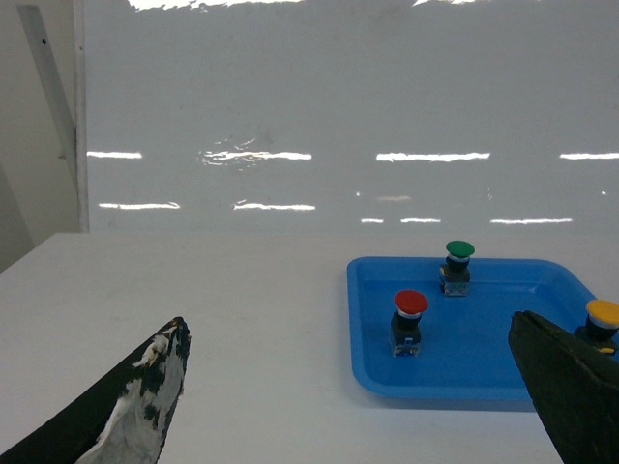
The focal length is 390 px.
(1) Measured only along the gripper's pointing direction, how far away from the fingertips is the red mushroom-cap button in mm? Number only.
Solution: 258
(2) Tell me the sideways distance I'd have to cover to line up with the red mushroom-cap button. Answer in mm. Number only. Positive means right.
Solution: +98
